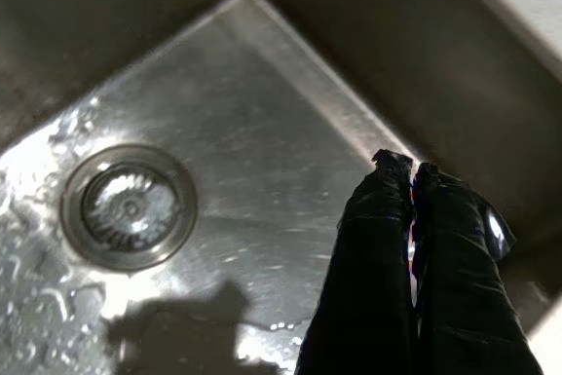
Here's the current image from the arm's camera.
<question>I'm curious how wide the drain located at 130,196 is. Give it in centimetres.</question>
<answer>11.1</answer>
